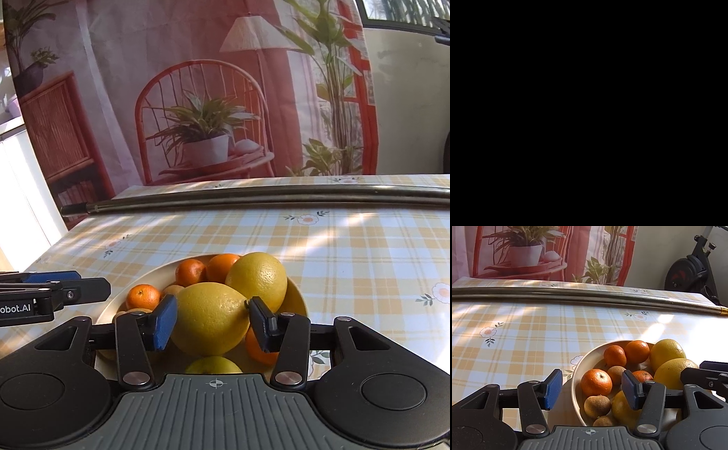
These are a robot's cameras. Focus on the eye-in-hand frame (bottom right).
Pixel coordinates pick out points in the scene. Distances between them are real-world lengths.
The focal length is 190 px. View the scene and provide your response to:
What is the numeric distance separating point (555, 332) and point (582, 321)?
6.5 centimetres

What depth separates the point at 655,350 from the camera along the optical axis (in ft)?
0.84

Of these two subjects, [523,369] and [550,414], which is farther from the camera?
[523,369]

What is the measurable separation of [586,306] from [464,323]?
26.4 cm

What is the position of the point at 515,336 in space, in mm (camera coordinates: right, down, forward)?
(-125, -1, 301)

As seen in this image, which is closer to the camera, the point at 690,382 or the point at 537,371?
the point at 690,382

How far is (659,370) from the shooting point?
0.21 m

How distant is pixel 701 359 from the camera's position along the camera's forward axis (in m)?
0.32

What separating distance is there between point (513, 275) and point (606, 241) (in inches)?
20.17

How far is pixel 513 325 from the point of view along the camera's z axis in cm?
32.7

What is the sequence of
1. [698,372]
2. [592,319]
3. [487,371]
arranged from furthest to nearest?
[592,319] → [487,371] → [698,372]

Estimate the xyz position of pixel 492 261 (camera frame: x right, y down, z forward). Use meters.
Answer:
(-0.349, -0.271, 0.567)

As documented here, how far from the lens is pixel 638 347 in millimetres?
266

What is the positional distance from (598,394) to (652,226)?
153.1 centimetres

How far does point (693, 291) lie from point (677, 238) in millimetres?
570

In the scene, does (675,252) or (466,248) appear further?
(675,252)

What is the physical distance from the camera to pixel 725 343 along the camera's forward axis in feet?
1.26

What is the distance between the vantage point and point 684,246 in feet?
4.55

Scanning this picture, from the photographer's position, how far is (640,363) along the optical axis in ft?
0.89

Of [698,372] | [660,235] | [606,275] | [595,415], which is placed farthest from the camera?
[660,235]

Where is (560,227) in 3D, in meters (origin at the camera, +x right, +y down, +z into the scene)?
(-0.121, -0.451, 0.669)

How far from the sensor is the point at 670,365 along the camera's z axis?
7.81 inches

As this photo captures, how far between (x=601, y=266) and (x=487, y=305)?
73.4cm
